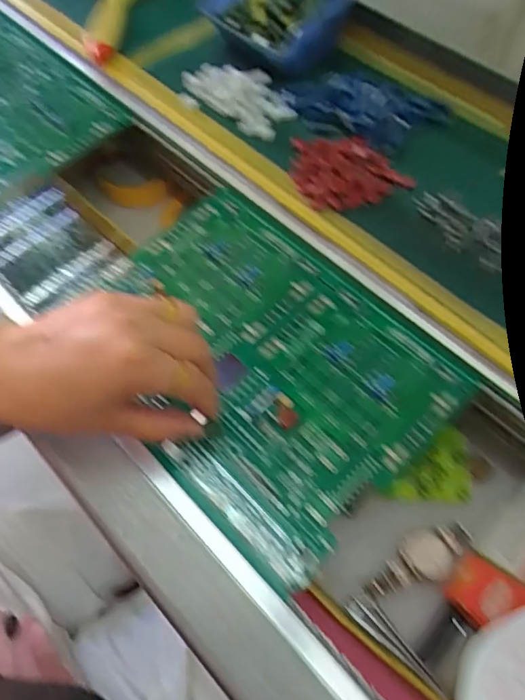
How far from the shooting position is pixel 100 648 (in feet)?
1.344

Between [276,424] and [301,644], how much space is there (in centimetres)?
11.7

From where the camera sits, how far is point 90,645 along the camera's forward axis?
1.357ft

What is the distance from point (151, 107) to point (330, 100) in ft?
0.517

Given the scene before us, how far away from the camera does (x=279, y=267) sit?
367mm

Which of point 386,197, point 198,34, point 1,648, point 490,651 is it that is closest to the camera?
point 490,651

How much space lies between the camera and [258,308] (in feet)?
1.154

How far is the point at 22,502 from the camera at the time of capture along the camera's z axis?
0.427 metres

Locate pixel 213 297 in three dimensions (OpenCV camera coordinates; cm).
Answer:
(-3.4, -3.7, 36.0)

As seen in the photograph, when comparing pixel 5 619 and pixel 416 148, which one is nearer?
pixel 5 619

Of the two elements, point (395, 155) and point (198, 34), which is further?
point (198, 34)

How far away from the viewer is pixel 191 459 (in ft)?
1.005

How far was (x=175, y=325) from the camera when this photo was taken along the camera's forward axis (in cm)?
27.3

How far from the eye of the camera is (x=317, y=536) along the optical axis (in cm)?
28.5

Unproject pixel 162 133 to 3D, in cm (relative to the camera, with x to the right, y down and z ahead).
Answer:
(-8.4, -18.2, 43.2)

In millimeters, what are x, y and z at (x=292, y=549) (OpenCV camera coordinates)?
(16, 109, 281)

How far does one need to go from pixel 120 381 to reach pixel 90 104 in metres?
0.334

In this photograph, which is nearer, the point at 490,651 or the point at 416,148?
the point at 490,651

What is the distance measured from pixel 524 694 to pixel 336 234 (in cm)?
27.9

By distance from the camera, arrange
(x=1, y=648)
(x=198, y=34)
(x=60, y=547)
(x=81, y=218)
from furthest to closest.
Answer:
(x=81, y=218), (x=198, y=34), (x=60, y=547), (x=1, y=648)

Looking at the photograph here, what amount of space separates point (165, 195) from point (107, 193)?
0.058m

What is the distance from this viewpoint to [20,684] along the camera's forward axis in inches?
11.99

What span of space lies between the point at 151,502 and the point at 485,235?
281 millimetres
